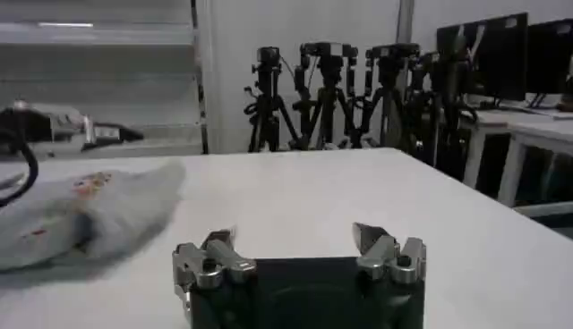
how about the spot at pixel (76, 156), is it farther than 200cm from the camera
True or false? False.
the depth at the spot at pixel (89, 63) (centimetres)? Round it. 123cm.
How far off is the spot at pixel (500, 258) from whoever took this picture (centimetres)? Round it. 30cm.
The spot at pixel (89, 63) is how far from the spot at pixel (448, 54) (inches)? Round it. 60in.
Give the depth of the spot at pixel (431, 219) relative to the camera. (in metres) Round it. 0.38m.
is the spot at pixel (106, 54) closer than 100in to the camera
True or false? True.
